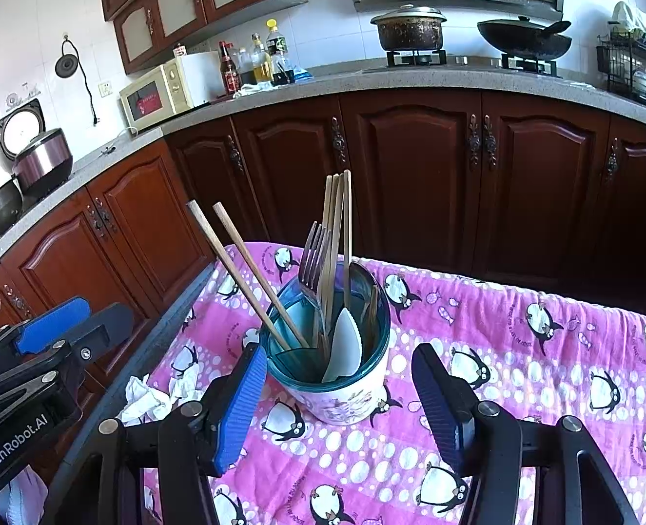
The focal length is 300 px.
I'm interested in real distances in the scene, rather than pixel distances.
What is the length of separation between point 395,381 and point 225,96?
1332 mm

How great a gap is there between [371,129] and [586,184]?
0.672 m

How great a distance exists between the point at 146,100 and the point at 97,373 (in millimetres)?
1296

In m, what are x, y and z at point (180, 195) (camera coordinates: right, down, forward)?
(-0.639, -0.305, 1.221)

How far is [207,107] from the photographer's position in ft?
3.064

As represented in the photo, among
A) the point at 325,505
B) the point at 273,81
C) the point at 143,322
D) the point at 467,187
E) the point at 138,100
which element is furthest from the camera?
the point at 138,100

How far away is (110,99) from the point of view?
1.189 m

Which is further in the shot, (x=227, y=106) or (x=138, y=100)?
(x=138, y=100)

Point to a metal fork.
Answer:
[313, 259]

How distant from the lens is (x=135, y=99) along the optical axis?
1193 mm

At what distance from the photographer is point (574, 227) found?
0.696 metres

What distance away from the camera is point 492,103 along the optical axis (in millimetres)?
614

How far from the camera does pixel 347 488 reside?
0.777 ft

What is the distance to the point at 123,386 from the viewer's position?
3.224ft

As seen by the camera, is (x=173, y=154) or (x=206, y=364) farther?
(x=173, y=154)

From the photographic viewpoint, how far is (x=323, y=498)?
232 millimetres

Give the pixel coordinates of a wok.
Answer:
[524,42]

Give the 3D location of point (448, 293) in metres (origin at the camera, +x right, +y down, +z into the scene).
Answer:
(0.157, 0.038, 0.353)

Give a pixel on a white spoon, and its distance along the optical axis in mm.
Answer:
(346, 347), 227 mm

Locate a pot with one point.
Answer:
[410, 30]

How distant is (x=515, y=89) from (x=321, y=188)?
2.264 feet

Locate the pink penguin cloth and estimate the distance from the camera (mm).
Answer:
[551, 366], 267 mm
